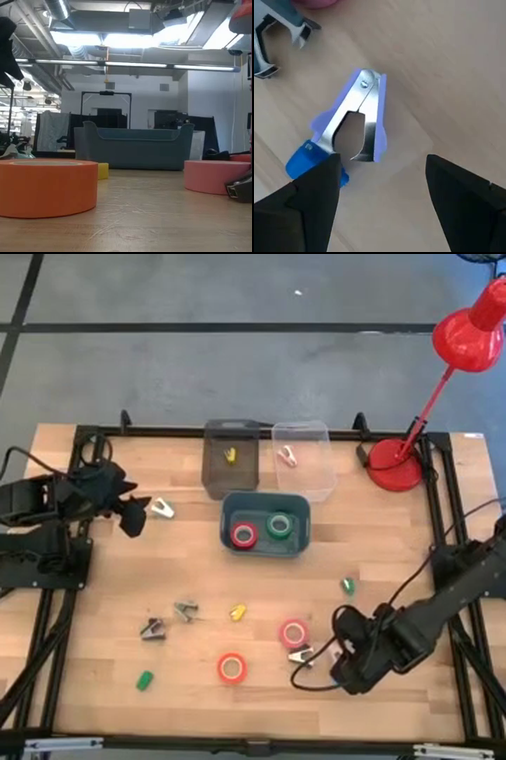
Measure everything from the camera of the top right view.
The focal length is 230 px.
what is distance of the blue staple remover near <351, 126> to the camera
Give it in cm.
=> Depth: 15.1 centimeters.
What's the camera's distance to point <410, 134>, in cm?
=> Somewhere near 15.0 centimeters.
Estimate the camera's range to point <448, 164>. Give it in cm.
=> 9.5 centimeters or so.
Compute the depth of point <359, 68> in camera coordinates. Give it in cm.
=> Somewhere near 14.4 centimeters.
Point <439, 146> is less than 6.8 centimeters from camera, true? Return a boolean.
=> false
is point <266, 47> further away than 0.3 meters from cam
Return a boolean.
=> false
